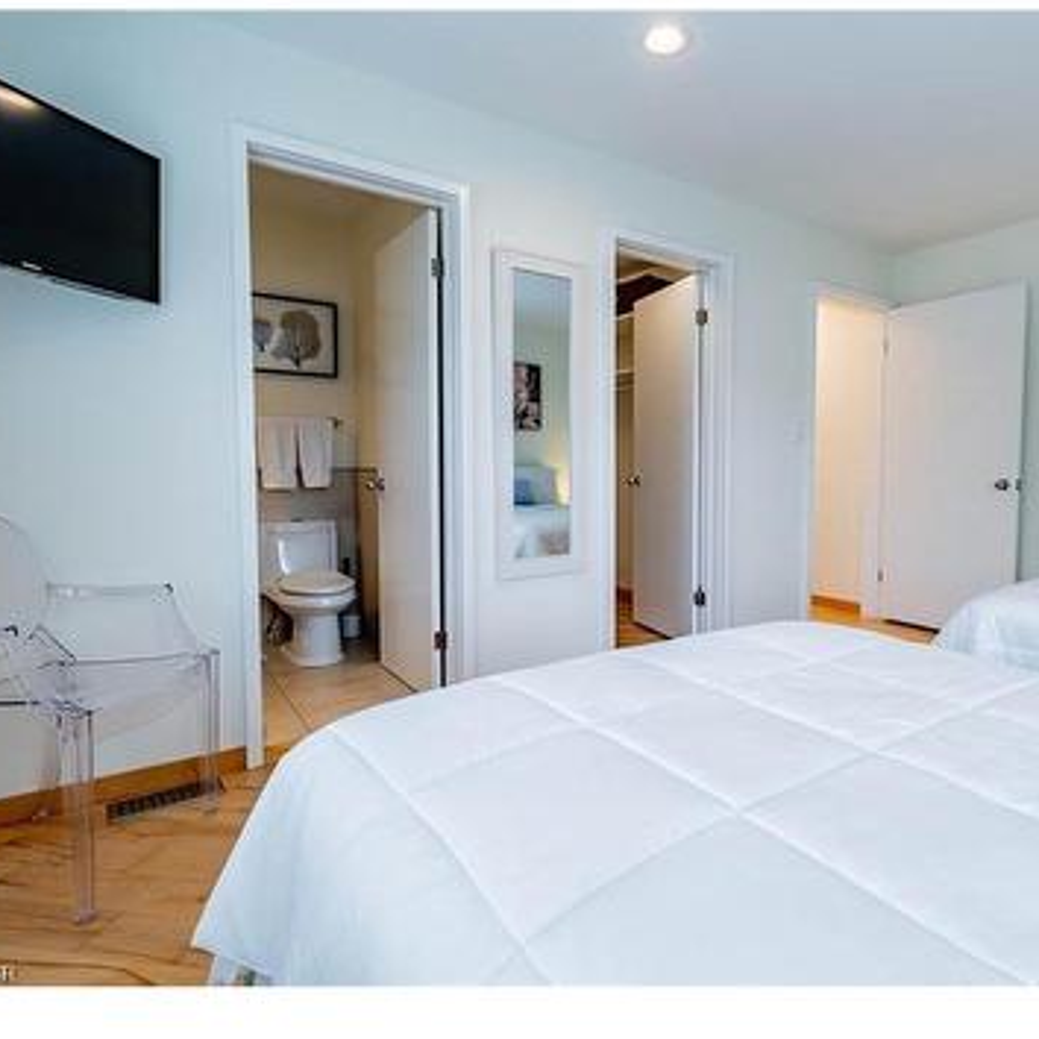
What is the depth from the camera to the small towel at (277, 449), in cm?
346.7
